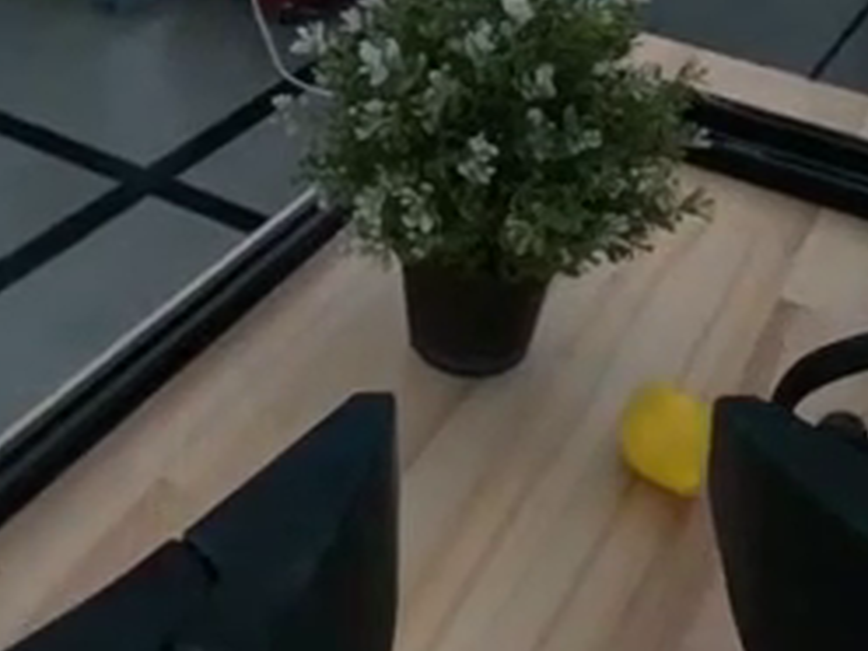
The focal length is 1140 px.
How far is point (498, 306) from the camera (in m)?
0.555
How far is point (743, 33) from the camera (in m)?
3.231
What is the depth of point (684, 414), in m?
0.532
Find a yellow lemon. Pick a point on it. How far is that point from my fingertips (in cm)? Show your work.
Where the fingertips would meet: pixel (561, 457), depth: about 11.0 cm
Yellow lemon: pixel (663, 435), depth: about 52.7 cm
Forward = object depth - fingertip depth = 52.7 - 11.0 = 41.7 cm
Right of the fingertips: about 8.6 cm
Down from the fingertips: about 6.3 cm
Total distance = sqrt(forward^2 + right^2 + down^2) = sqrt(41.7^2 + 8.6^2 + 6.3^2) = 43.0 cm
